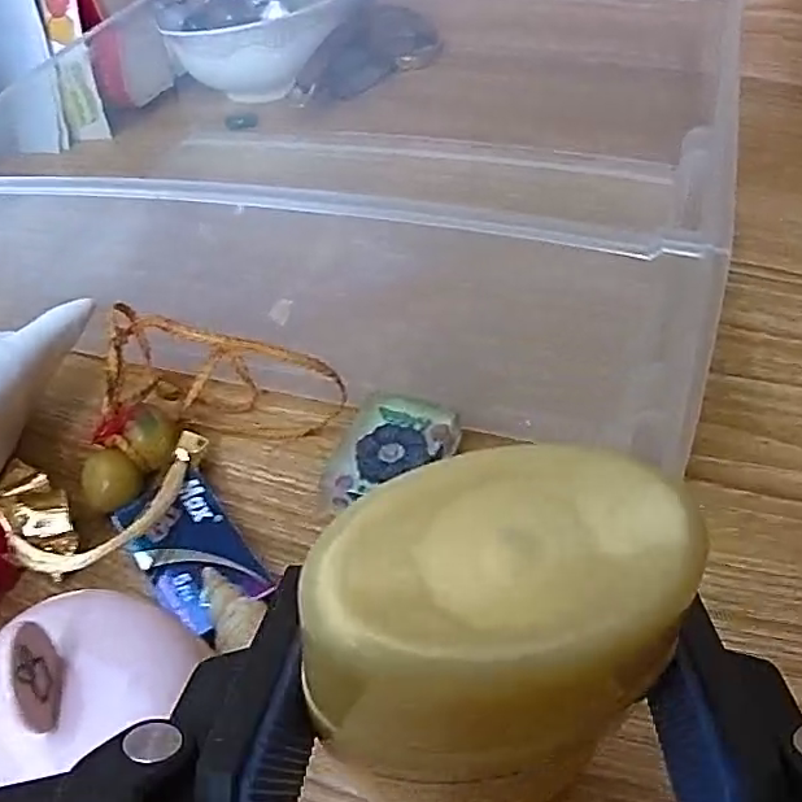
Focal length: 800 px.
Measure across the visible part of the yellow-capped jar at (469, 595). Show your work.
Physical span ≈ 4.1 cm
Opposite edges: (354, 503), (619, 714)
Span in pixels = √((619 - 354)² + (714 - 503)²) = 339 px
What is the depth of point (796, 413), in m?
0.217
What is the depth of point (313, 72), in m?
0.319
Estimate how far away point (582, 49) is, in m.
0.277
